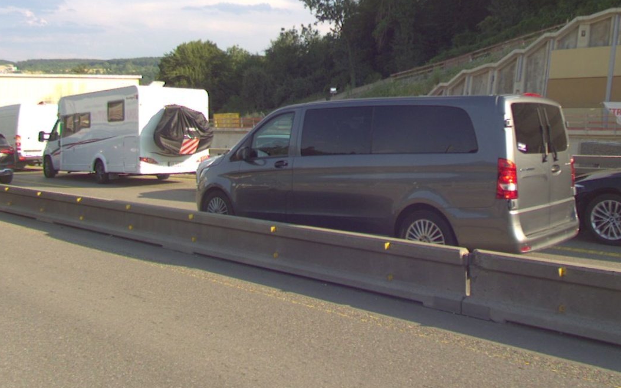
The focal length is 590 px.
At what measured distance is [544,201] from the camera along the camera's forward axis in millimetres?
5192

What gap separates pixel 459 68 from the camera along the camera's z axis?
5814cm

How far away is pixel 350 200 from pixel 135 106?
35.5ft

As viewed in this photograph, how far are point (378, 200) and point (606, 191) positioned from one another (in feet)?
7.49

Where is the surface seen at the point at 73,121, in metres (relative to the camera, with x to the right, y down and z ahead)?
(-7.43, -2.25, 18.65)

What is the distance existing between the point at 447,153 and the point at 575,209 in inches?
51.9

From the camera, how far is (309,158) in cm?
712

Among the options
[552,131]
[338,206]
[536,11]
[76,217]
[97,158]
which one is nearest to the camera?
[552,131]

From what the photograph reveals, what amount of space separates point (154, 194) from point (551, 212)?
11.5m

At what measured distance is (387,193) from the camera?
20.8 feet

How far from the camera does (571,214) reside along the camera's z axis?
518 centimetres

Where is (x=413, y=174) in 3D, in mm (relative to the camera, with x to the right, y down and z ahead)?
(1069, -195, 6041)

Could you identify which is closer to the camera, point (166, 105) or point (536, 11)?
point (166, 105)

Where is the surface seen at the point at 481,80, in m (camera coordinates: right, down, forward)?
(15.73, -10.12, 52.67)

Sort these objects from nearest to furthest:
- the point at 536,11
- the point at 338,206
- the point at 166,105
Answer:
the point at 338,206 → the point at 166,105 → the point at 536,11

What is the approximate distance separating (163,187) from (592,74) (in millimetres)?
39731

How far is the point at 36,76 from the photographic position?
7920cm

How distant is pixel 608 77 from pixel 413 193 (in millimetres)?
45020

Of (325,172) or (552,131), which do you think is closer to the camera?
(552,131)

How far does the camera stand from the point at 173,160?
16721 millimetres

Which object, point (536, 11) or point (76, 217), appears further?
point (536, 11)

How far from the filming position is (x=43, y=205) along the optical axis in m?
10.4

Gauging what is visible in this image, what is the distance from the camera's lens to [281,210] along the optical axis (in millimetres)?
7713
